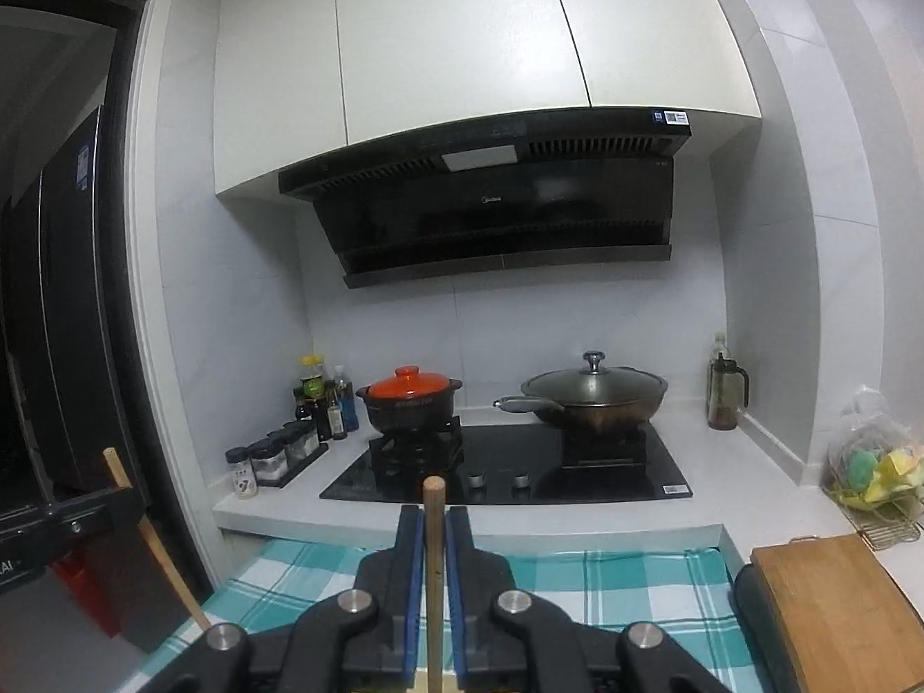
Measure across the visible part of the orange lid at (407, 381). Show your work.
Physical size ≈ 17.7 cm
Endpoints: (370, 387), (444, 376)
Size in pixels = √((444 - 370)² + (387 - 376)²) = 75 px
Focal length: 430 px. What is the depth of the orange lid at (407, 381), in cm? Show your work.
Depth = focal length · physical size / size in pixels = 430 · 17.7 / 75 = 101.5 cm
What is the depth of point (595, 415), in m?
0.76
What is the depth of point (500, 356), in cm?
118.8
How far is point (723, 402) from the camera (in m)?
0.91
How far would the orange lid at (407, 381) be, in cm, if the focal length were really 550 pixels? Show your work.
Depth = focal length · physical size / size in pixels = 550 · 17.7 / 75 = 129.8 cm
